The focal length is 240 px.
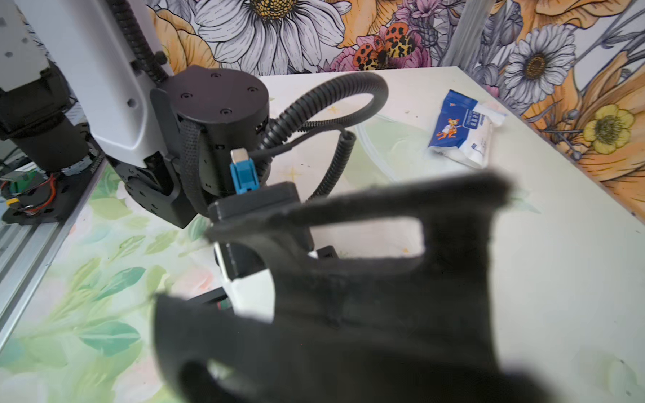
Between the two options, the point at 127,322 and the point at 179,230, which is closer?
the point at 127,322

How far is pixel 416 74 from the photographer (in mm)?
567

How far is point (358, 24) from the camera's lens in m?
0.545

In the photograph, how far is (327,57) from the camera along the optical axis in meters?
0.578

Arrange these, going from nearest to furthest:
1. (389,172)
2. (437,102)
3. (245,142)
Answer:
(245,142) < (389,172) < (437,102)

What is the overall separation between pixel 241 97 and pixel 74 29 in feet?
0.298

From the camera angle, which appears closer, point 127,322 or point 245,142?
point 245,142

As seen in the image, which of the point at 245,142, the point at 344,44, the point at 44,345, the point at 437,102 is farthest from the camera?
the point at 344,44

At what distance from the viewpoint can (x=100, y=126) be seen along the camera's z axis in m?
0.160

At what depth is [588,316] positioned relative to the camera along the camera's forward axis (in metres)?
0.248

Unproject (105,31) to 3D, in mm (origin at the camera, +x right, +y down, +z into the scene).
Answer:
(-123, -89, 131)

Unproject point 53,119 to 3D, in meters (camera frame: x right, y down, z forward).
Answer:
(-0.326, -0.092, 0.275)

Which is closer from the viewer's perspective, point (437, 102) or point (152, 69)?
point (152, 69)

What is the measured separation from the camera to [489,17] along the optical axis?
1.823 ft

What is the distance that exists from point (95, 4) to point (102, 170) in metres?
0.291

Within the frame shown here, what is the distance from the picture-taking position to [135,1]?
0.462 feet

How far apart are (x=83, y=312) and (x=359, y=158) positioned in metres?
0.365

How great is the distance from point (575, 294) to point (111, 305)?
46.5cm

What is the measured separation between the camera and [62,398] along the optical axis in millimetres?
177

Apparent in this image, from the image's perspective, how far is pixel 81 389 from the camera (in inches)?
7.12

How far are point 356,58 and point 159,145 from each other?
1.779 feet

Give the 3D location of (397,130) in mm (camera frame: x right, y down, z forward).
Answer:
(126, -113, 428)

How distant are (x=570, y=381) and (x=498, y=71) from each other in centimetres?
54.2
